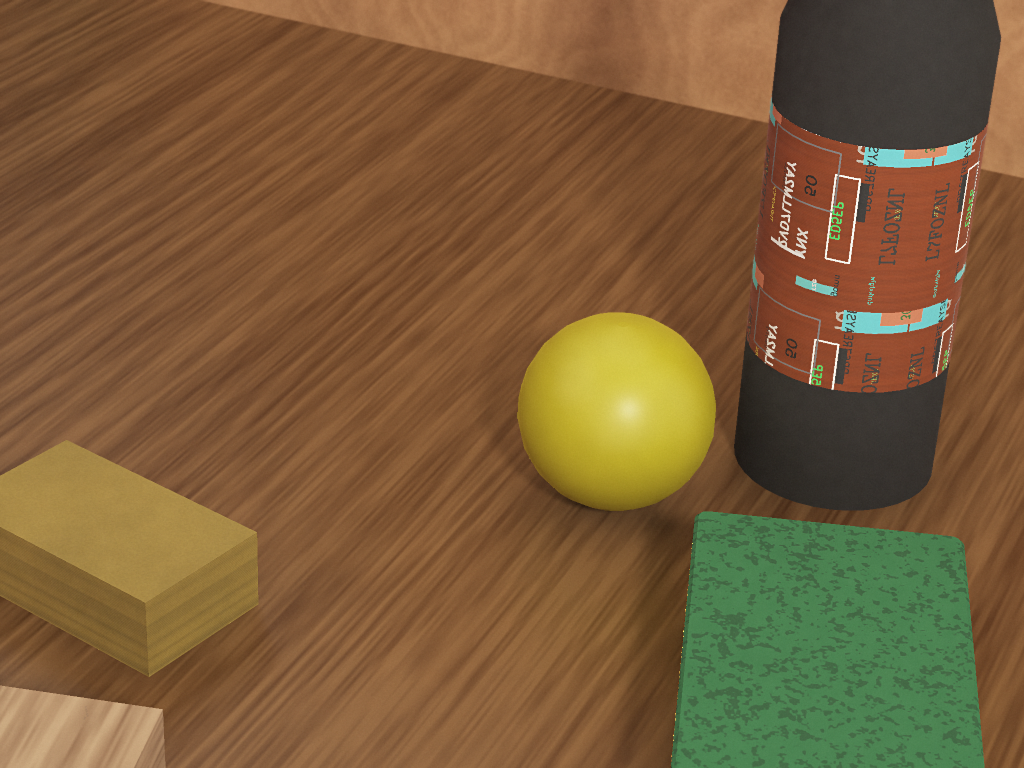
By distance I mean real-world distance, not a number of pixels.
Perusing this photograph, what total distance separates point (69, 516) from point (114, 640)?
0.126ft

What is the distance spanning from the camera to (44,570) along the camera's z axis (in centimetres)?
58.7

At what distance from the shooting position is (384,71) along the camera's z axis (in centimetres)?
93.3

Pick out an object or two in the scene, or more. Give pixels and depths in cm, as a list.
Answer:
- ball (616,411): 61.8 cm

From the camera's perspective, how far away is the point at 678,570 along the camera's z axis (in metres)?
0.63

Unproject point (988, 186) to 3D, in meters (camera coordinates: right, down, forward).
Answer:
(0.182, -0.075, 0.860)

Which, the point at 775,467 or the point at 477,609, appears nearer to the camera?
the point at 477,609

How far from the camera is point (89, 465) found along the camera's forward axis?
2.032 ft

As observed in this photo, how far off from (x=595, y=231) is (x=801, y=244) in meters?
0.19

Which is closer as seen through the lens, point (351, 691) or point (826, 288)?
point (351, 691)

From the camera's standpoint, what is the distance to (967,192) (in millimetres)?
620

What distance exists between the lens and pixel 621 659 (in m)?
0.59

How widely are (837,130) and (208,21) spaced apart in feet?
1.44

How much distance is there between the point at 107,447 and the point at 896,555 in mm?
238

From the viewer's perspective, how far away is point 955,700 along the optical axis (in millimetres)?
534

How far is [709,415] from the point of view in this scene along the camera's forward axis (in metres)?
0.64

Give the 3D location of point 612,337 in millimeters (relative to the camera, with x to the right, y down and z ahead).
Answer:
(28, -13, 627)

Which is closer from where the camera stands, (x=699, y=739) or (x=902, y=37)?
(x=699, y=739)
